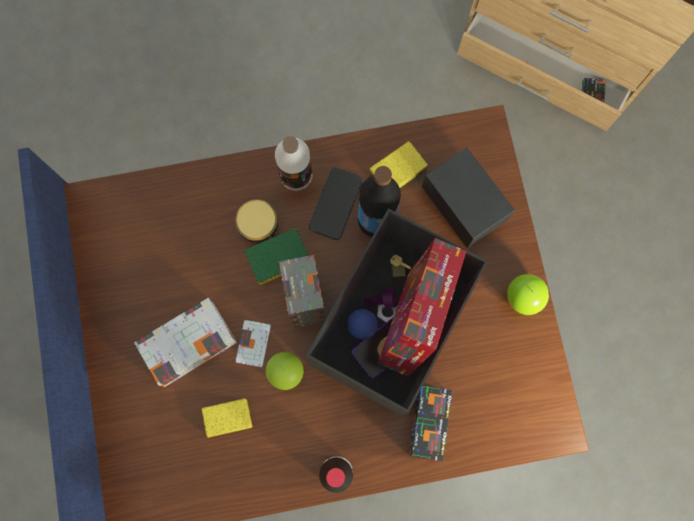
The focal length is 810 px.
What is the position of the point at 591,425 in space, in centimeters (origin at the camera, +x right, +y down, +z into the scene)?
(74.8, 50.4, 247.4)

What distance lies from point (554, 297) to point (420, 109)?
2.479 feet

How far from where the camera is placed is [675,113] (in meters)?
2.690

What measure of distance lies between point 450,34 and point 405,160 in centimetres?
123.9

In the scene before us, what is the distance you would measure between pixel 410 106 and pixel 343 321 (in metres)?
1.265

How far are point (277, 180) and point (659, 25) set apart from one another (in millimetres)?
1081

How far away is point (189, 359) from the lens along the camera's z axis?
1547 mm

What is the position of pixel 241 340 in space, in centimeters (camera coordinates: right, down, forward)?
(-21.1, 16.0, 161.4)

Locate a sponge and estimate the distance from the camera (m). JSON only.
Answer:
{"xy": [226, 418], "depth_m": 1.552}

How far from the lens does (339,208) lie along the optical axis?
65.51 inches

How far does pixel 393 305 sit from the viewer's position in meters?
1.573

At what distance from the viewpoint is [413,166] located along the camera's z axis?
5.463ft

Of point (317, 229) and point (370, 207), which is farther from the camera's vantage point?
point (317, 229)

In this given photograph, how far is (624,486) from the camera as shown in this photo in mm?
2436

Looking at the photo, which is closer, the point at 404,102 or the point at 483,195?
the point at 483,195

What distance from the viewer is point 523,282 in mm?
1572

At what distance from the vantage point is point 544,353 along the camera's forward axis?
161.1 centimetres

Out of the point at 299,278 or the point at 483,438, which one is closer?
the point at 299,278
